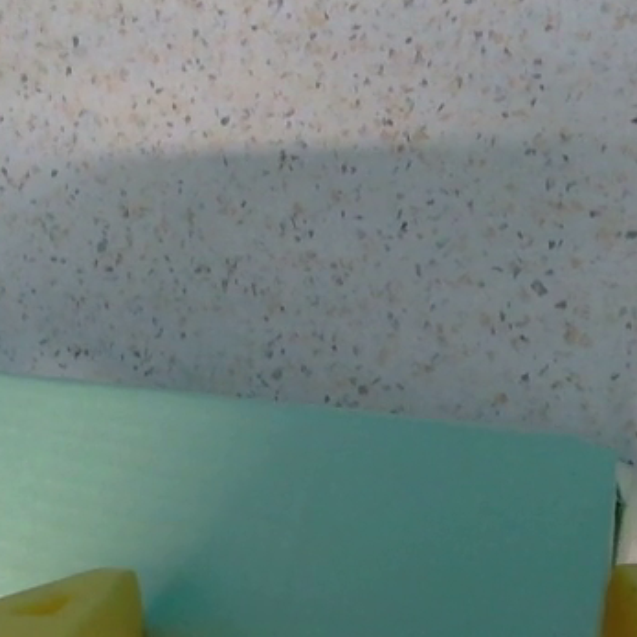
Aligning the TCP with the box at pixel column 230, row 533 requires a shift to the left.
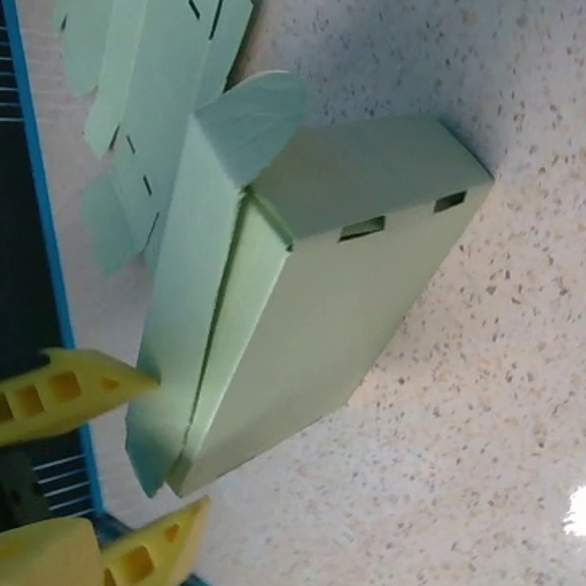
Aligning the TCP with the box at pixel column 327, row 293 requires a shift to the left.
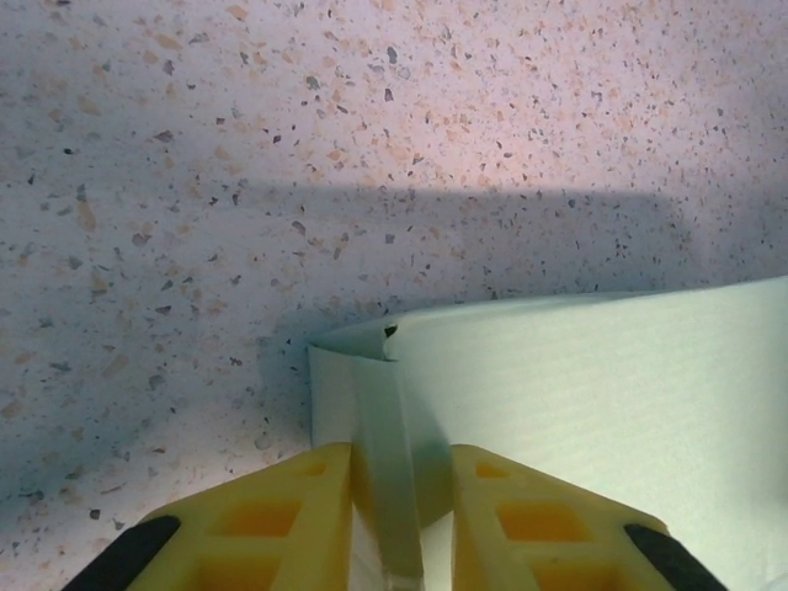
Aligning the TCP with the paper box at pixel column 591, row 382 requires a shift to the right.
